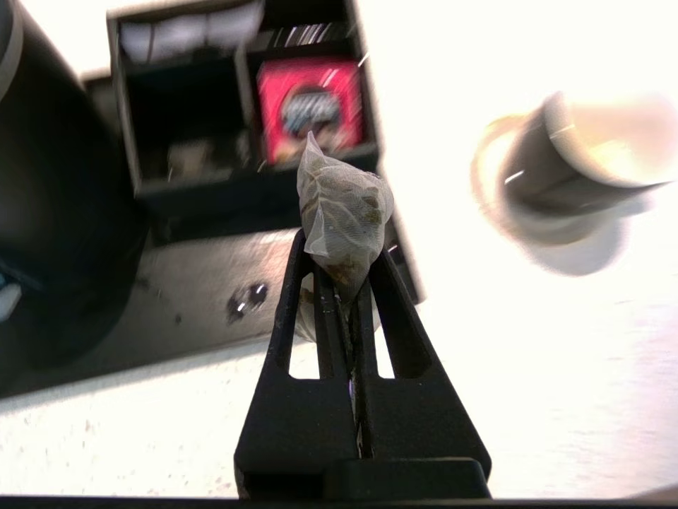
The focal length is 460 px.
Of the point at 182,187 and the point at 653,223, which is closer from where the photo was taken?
the point at 182,187

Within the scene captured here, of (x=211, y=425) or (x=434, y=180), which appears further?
(x=434, y=180)

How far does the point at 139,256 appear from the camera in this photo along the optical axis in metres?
0.34

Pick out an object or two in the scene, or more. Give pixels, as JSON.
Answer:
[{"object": "tea bag", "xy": [343, 212]}]

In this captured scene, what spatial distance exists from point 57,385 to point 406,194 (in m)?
0.30

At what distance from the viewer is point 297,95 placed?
12.88 inches

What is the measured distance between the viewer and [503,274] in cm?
37.3

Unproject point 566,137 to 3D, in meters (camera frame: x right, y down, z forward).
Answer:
(0.141, -0.073, 0.300)

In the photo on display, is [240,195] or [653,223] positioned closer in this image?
[240,195]

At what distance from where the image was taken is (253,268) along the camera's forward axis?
34.8 centimetres

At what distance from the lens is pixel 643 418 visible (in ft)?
1.16

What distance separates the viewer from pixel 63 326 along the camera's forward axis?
1.052 ft

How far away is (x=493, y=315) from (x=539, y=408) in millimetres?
73

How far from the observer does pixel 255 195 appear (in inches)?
13.00

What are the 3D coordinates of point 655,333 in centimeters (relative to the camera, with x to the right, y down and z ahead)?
(24.0, 6.0, 37.0)

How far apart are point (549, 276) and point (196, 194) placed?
0.905ft

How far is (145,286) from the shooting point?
13.19 inches

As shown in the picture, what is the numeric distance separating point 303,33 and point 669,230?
12.96 inches
